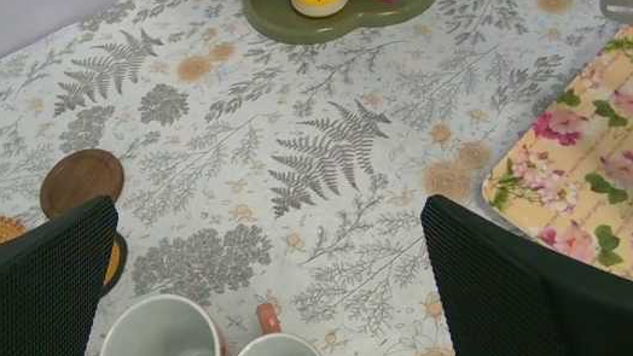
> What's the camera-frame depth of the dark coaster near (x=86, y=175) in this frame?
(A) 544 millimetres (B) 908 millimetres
(A) 544 millimetres
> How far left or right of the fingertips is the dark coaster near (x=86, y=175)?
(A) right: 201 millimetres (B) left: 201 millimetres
(B) left: 201 millimetres
